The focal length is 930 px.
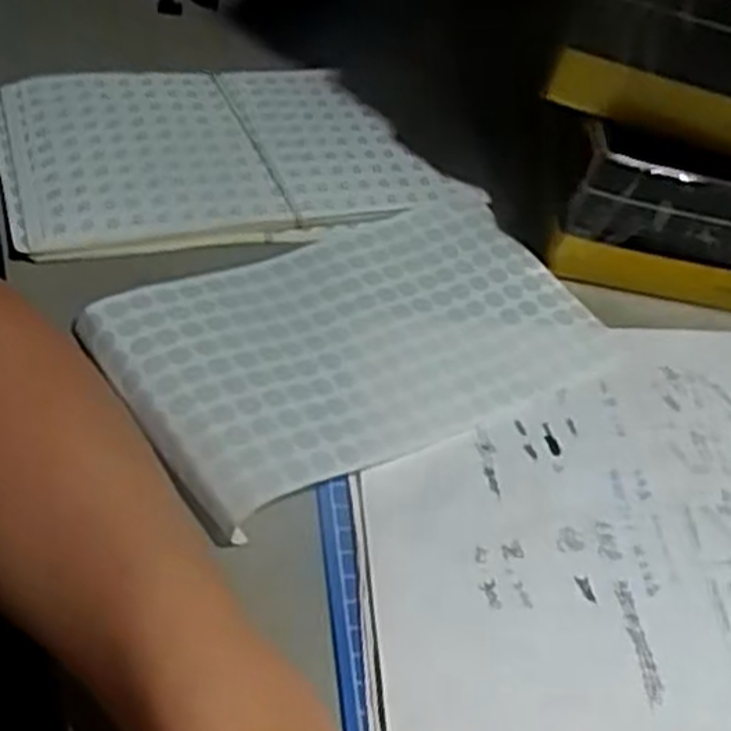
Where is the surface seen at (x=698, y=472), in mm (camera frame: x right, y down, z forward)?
(139, 45, 392)

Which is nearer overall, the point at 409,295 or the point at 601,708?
the point at 601,708

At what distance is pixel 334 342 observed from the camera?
1.303 ft

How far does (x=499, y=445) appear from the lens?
38.4cm

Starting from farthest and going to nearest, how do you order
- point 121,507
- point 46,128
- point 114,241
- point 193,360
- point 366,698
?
point 46,128, point 114,241, point 193,360, point 366,698, point 121,507

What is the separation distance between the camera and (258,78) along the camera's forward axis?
504mm

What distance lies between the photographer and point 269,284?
1.362 feet

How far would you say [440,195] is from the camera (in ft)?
1.541

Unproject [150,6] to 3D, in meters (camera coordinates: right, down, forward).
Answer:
(-0.128, -0.213, 0.550)

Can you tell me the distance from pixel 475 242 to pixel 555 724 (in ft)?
0.750

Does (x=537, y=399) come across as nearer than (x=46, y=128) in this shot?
Yes

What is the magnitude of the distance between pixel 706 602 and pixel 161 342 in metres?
0.234

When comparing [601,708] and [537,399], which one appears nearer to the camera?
[601,708]

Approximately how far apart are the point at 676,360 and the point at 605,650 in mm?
149

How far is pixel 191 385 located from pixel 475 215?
0.182 m

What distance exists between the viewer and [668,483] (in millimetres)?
385

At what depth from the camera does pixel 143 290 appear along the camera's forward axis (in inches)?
15.35

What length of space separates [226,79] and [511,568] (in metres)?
0.302

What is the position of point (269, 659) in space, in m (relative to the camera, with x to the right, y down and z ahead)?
(-0.027, 0.083, 0.260)

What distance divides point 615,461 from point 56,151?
302 mm

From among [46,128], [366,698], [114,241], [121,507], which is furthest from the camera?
[46,128]

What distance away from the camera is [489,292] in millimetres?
436

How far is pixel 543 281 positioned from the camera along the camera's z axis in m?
0.447
